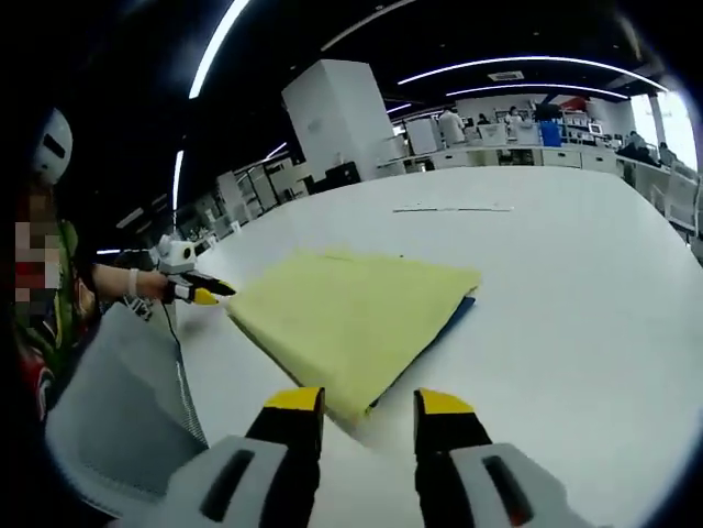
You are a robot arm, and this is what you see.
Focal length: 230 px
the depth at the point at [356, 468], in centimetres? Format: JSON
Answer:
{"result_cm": 11.6}
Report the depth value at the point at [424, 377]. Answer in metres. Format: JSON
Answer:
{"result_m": 0.166}
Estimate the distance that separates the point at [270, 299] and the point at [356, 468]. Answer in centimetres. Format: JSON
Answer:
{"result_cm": 28.5}
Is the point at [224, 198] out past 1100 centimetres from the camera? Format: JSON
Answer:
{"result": false}
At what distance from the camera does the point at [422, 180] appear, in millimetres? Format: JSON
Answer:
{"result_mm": 848}
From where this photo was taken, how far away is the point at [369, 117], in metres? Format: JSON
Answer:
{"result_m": 2.546}
